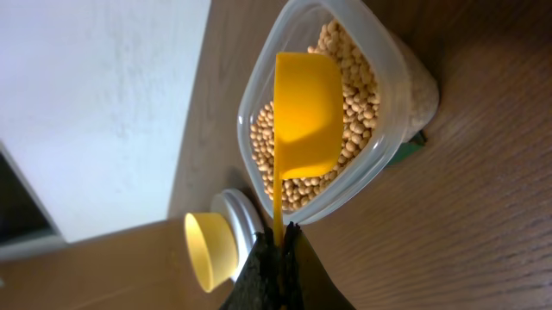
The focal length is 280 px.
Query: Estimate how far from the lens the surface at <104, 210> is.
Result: ~36.0 inches.
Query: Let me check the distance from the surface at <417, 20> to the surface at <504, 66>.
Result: ~2.4 inches.
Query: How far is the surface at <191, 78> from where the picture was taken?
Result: ~22.9 inches.
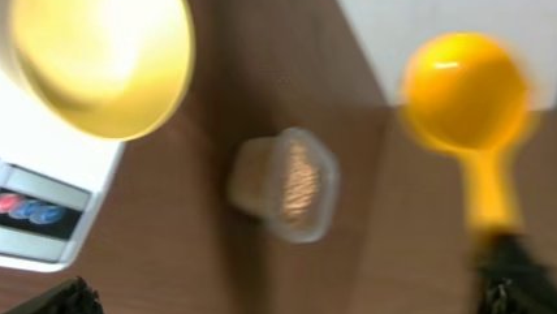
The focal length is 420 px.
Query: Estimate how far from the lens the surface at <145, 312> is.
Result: ~15.7 inches.
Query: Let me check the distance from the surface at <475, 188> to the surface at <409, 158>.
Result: ~31.9 inches.
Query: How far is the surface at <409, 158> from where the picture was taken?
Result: ~38.7 inches.
